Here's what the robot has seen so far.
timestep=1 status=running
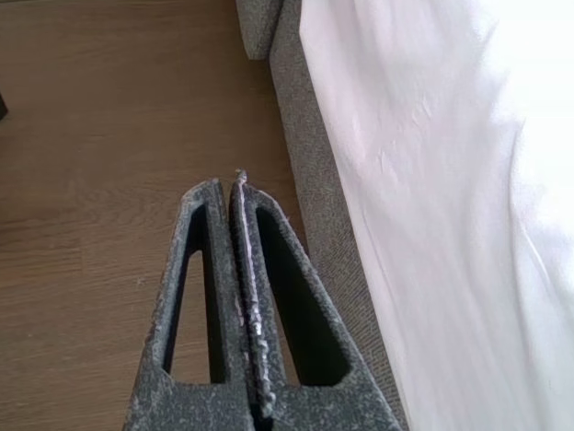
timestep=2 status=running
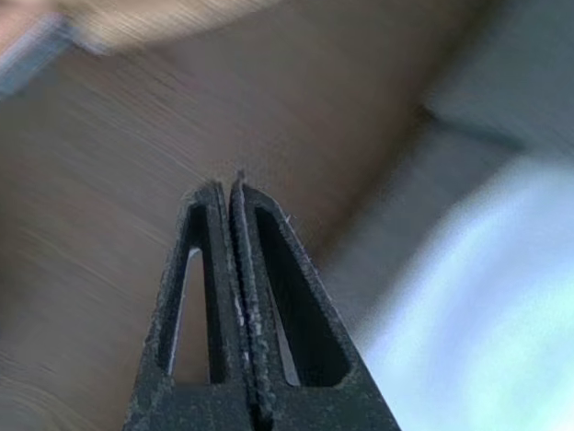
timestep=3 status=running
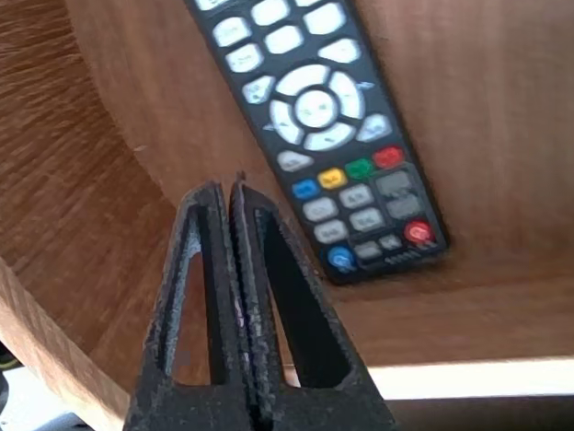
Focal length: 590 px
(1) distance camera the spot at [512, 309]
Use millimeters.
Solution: 223 mm.
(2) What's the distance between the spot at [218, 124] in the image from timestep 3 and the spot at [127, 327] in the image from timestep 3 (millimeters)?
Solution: 93 mm.
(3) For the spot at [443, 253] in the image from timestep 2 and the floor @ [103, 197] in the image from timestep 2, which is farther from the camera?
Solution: The floor @ [103, 197] in the image from timestep 2.
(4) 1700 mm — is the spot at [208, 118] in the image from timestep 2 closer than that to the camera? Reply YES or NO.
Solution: YES.
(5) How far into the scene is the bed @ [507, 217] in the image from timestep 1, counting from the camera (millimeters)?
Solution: 353 mm.
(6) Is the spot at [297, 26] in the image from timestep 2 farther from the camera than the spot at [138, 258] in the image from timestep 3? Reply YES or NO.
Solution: YES.
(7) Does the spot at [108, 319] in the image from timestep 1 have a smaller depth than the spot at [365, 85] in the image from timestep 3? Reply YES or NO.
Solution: NO.
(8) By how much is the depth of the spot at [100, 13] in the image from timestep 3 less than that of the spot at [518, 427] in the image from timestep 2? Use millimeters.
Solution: 250 mm.
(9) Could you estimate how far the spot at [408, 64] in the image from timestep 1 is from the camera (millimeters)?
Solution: 432 mm.
